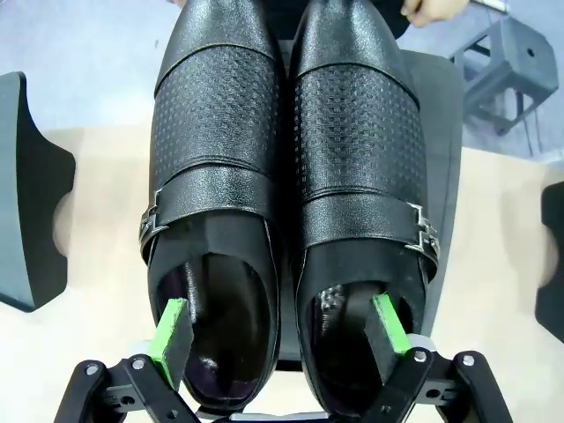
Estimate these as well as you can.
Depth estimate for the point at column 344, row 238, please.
Approximately 5.5 inches.

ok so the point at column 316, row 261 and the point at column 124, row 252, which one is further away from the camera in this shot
The point at column 124, row 252.

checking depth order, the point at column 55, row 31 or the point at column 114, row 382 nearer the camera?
The point at column 114, row 382.

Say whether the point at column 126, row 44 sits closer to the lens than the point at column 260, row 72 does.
No.

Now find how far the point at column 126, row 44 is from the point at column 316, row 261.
Approximately 54.9 inches.

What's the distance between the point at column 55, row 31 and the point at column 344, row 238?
Approximately 69.6 inches.

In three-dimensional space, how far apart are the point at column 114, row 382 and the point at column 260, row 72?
Approximately 6.4 inches.

